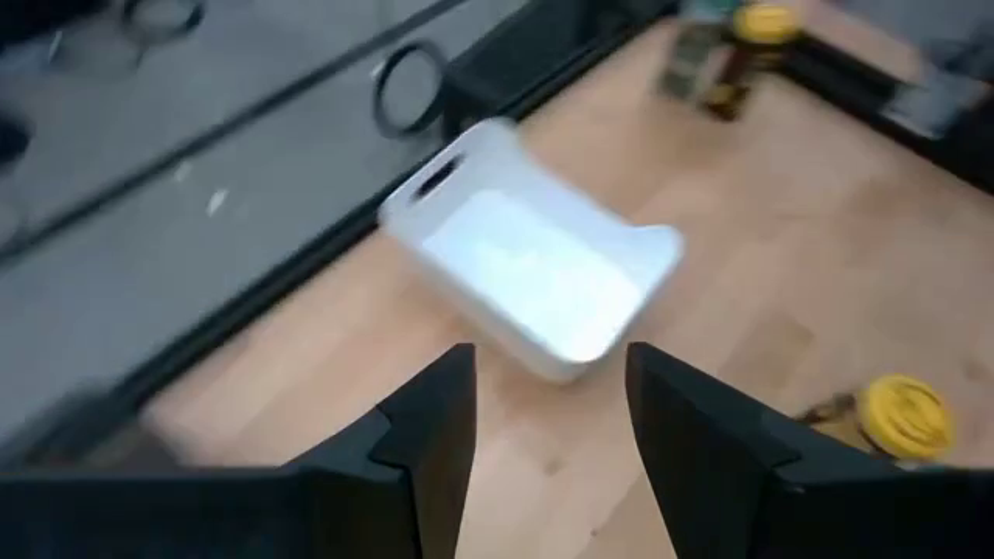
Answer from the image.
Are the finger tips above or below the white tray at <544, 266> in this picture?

The finger tips appear below the white tray at <544, 266> in the picture.

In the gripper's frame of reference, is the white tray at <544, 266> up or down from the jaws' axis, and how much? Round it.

You'd move 0.08 m down.

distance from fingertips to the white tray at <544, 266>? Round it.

0.34 m away.

